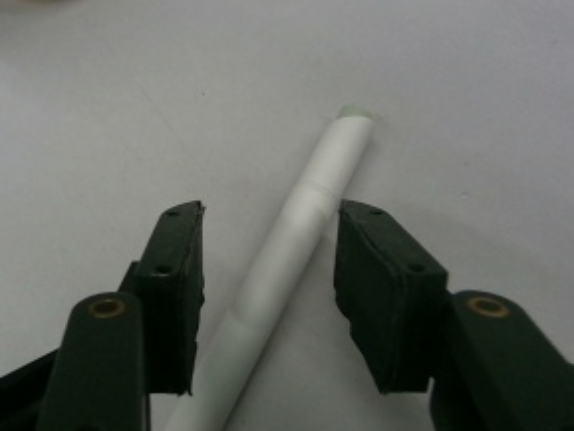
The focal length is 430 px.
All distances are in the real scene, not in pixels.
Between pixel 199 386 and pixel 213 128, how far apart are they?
0.08 m

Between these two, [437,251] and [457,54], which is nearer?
[437,251]

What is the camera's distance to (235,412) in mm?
112

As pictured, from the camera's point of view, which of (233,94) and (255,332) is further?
(233,94)

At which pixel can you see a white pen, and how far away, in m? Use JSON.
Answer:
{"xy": [281, 257], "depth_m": 0.123}

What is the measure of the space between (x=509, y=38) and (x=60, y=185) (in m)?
0.15

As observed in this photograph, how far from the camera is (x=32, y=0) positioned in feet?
0.52

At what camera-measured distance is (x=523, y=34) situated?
0.477 feet

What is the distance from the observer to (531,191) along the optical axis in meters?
0.13

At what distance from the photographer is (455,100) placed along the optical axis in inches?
5.46

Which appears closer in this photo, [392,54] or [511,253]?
[511,253]

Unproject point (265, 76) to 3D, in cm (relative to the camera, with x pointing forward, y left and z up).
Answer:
(14.4, 0.8, 4.7)

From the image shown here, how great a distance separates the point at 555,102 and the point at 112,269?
141 millimetres

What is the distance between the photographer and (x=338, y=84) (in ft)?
0.47

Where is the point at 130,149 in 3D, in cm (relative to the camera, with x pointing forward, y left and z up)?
(13.7, 5.2, 2.2)

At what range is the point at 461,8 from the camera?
0.15 meters

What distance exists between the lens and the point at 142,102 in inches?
5.60

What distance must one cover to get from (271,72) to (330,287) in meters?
0.07
